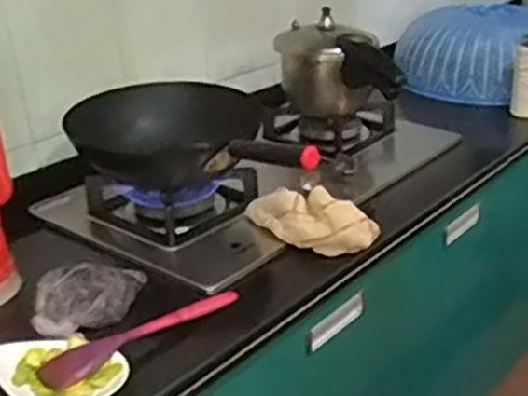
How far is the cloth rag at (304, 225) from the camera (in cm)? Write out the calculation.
Edges: (266, 194), (367, 248)
True size: about 17.2 cm
Size in pixels = sqrt((367 - 266)^2 + (248 - 194)^2) = 115 px
Focal length: about 730 px
Distance = focal length * true size / size in pixels = 730 * 17.2 / 115 = 109.2 cm
